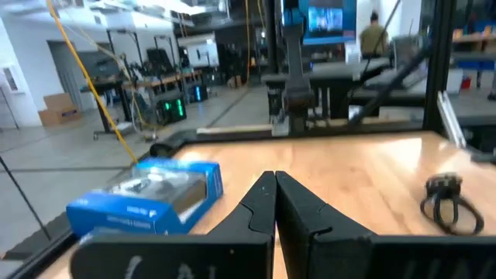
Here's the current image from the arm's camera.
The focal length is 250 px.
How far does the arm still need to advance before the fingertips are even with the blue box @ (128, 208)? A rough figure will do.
Looks like 0.20 meters.
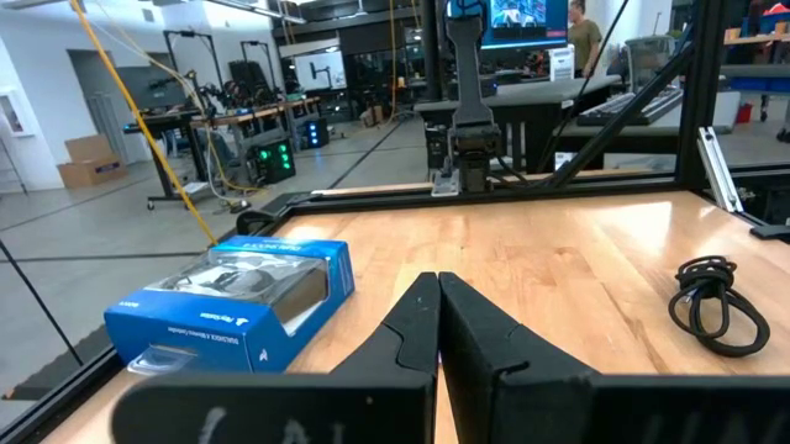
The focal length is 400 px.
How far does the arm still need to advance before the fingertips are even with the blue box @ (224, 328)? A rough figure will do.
Looks like 0.18 meters.
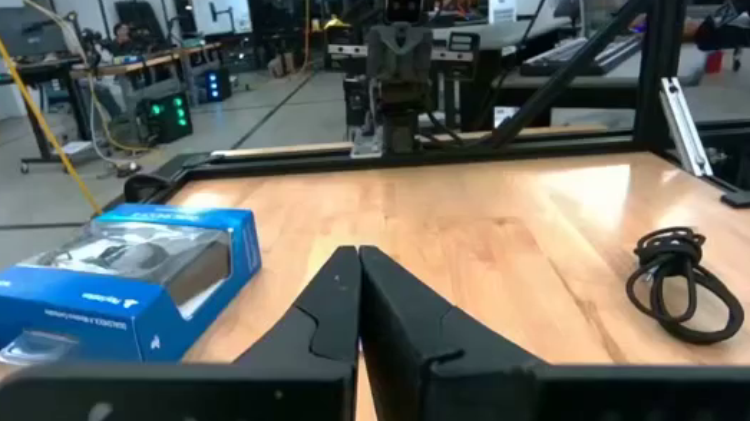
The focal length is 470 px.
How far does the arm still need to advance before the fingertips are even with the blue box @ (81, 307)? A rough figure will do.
Looks like 0.19 meters.
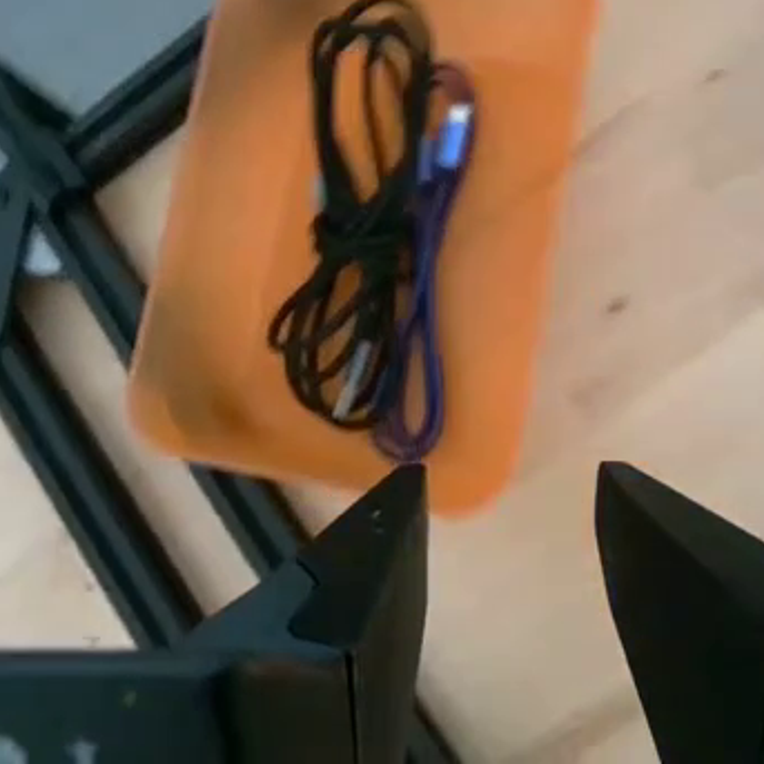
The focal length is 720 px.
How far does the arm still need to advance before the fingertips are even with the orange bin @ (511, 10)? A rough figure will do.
Looks like 0.23 meters.
